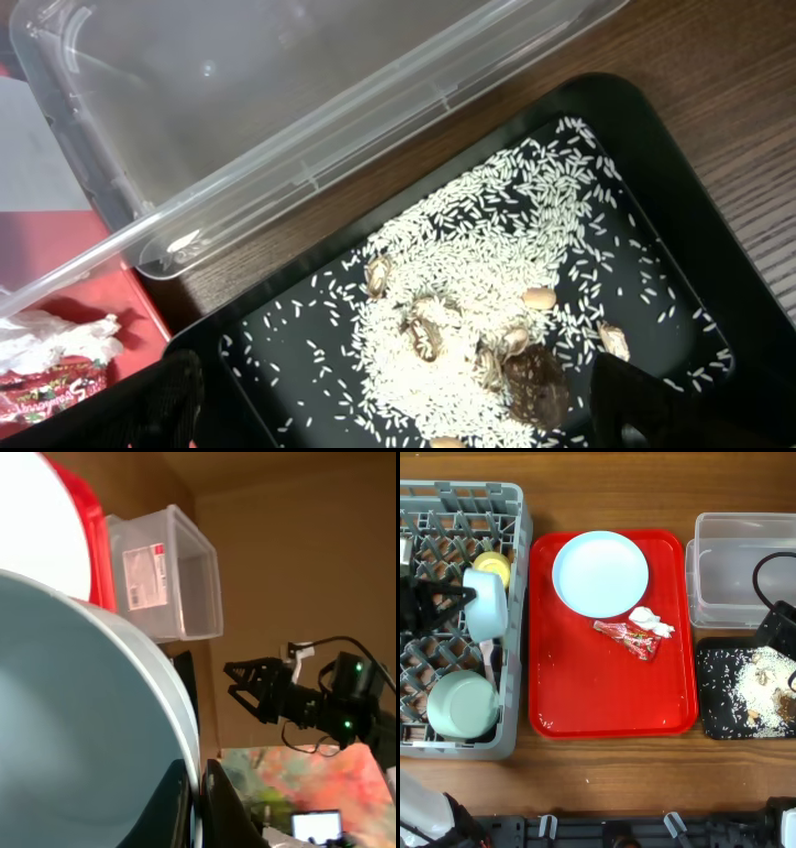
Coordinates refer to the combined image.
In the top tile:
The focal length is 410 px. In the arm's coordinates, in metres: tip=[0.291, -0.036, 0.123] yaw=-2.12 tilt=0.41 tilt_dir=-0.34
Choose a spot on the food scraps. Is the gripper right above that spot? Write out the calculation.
Food scraps: at (499, 310)
Where the gripper would land: (416, 280)
Offset right in the picture ≈ 0.045 m
Offset up in the picture ≈ -0.016 m
Picture right, in the arm's axes = (cos(yaw), sin(yaw)) = (cos(-2.12), sin(-2.12)) = (-0.522, -0.853)
Picture up, in the arm's axes = (-sin(yaw), cos(yaw)) = (0.853, -0.522)
Move = offset right × picture right + offset up × picture up = 0.045 × (-0.522, -0.853) + (-0.016) × (0.853, -0.522) = (-0.037, -0.030) m
New position = tip + move = (0.291, -0.036) + (-0.037, -0.030) = (0.254, -0.066) m
Length of the move = √((-0.037)² + (-0.030)²) = 0.048 m
Lined up (within 0.02 m)? 0.048 ≥ 0.02, so no
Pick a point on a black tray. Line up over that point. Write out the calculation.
Black tray: at (696, 224)
Where the gripper would land: (416, 280)
Offset right in the picture ≈ 0.131 m
Offset up in the picture ≈ 0.033 m
Picture right, in the arm's axes = (cos(yaw), sin(yaw)) = (cos(-2.12), sin(-2.12)) = (-0.522, -0.853)
Picture up, in the arm's axes = (-sin(yaw), cos(yaw)) = (0.853, -0.522)
Move = offset right × picture right + offset up × picture up = 0.131 × (-0.522, -0.853) + 0.033 × (0.853, -0.522) = (-0.040, -0.129) m
New position = tip + move = (0.291, -0.036) + (-0.040, -0.129) = (0.251, -0.165) m
Length of the move = √((-0.040)² + (-0.129)²) = 0.135 m
Lined up before moving (within 0.02 m)? 0.135 ≥ 0.02, so no
